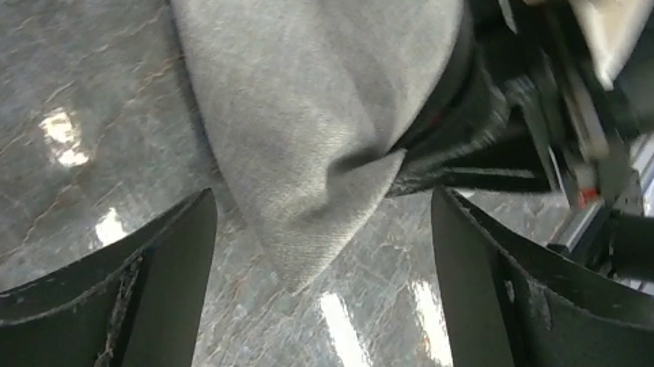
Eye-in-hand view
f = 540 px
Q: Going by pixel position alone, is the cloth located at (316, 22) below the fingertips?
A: No.
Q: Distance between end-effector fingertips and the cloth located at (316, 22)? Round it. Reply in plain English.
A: It's 13 cm.
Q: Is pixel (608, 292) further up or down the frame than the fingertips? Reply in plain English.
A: In the frame, pixel (608, 292) appears further down.
